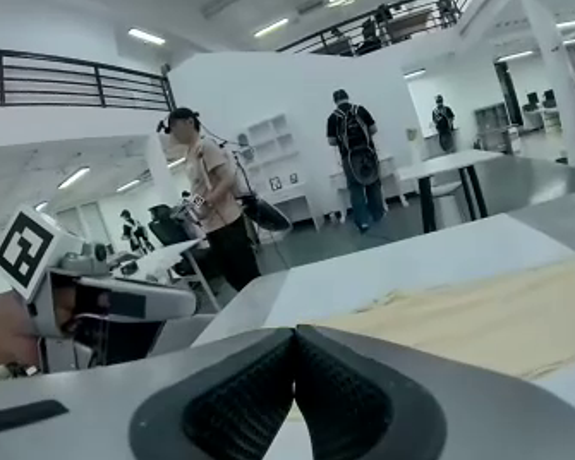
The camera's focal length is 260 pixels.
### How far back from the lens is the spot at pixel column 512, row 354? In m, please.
approx. 0.28 m

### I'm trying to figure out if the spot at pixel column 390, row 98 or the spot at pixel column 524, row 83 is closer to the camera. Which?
the spot at pixel column 390, row 98

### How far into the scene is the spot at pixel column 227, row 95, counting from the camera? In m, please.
approx. 4.03 m

